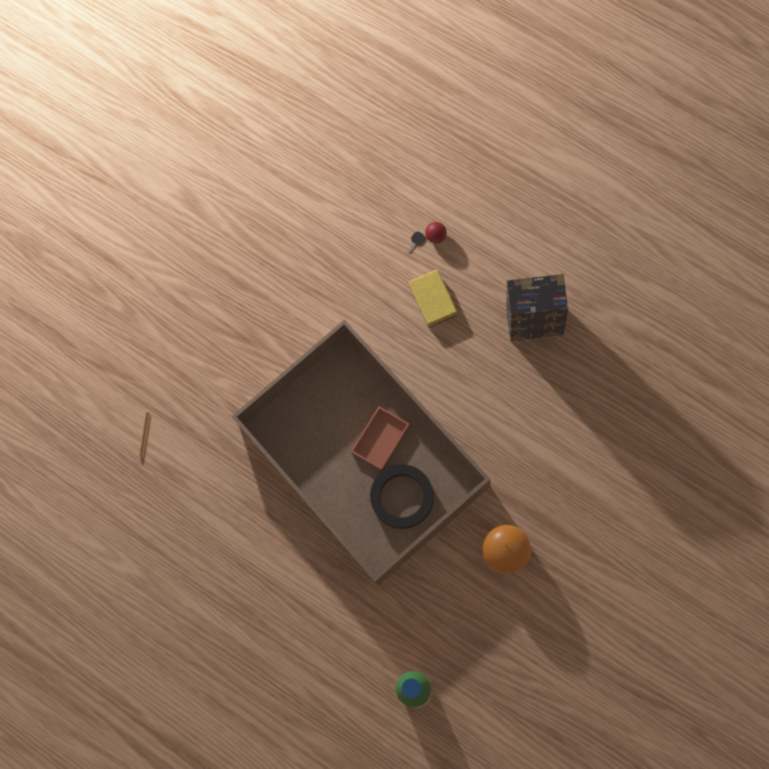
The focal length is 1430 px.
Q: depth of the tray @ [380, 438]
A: 2.51 metres
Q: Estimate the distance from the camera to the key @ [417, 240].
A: 2.60 metres
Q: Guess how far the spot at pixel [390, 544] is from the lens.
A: 2.47 metres
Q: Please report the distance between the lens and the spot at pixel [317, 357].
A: 2.54 metres
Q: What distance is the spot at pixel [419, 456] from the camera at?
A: 2.50 metres
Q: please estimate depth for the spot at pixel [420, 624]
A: 2.44 metres
